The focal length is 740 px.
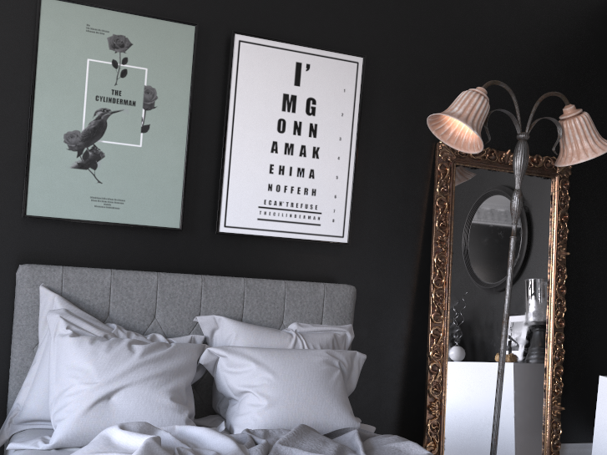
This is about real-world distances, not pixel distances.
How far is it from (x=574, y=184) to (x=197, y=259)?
255cm

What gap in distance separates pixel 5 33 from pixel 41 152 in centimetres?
59

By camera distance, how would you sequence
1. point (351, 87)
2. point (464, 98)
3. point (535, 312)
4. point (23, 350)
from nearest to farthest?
point (23, 350) < point (464, 98) < point (351, 87) < point (535, 312)

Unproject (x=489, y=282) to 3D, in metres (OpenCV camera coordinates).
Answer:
(1.14, 0.34, 4.53)

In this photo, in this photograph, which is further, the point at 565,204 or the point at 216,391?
the point at 565,204

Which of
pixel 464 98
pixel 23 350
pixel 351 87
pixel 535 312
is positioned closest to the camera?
pixel 23 350

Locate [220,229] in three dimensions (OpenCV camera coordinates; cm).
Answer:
(-44, 1, 395)

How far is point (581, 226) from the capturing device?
4.91 metres

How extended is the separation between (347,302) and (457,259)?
80 centimetres

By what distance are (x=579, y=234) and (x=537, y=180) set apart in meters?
0.51

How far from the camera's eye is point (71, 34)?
12.0 ft

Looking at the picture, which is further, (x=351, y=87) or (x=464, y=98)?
(x=351, y=87)

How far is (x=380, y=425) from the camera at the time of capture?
4371 millimetres

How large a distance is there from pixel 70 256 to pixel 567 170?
3.10 metres

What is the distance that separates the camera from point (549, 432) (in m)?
4.58

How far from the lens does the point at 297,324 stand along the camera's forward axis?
396cm

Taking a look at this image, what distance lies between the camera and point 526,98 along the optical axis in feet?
15.5

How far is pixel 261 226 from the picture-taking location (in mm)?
4033

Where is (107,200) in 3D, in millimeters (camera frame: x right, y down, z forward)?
(-988, -134, 3728)

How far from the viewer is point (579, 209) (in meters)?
4.90

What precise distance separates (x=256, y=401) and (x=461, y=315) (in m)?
1.65

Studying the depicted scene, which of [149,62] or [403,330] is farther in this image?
[403,330]

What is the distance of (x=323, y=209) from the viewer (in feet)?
13.7
